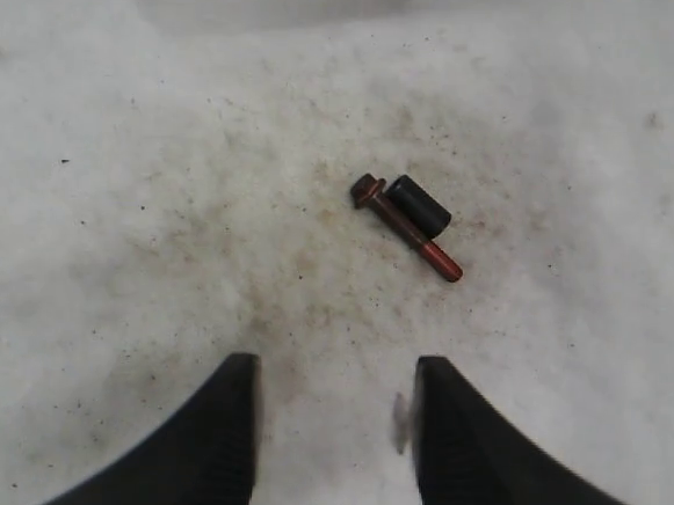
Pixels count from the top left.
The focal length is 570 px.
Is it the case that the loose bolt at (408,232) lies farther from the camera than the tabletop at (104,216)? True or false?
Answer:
True
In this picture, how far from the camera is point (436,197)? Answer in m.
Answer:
0.315
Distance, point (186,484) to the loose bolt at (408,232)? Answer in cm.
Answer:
22.7
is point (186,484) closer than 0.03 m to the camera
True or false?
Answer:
False
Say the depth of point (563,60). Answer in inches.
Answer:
15.5
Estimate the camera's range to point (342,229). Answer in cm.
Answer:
28.3
